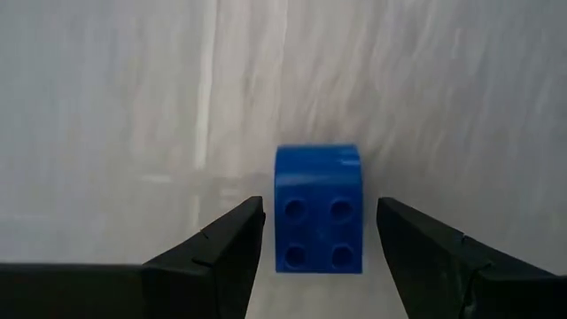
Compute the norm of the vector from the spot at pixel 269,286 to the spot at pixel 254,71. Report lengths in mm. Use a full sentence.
The spot at pixel 254,71 lies at a distance from the spot at pixel 269,286 of about 93 millimeters.

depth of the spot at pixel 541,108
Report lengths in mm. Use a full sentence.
The photo places the spot at pixel 541,108 at a depth of 116 millimeters.

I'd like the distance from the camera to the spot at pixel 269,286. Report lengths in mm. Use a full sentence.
The depth of the spot at pixel 269,286 is 124 millimeters.

